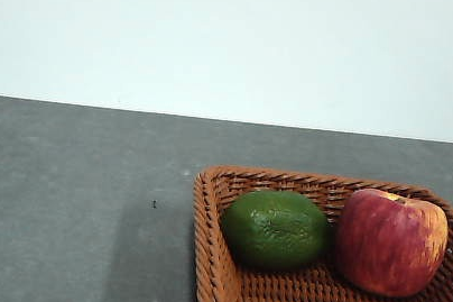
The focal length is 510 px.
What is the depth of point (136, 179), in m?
0.527
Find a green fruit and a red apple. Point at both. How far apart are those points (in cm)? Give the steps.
Green fruit: at (276, 230), depth ≈ 35.2 cm
Red apple: at (391, 237), depth ≈ 33.1 cm
Difference in the image plane ≈ 7.0 cm
Depth difference = 35.2 − 33.1 = 2.1 cm
Straight-line distance = √(difference in the image plane² + depth difference²) = √(7.0² + 2.1²) = 7.3 cm
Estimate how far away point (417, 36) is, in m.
0.680
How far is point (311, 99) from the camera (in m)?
0.723
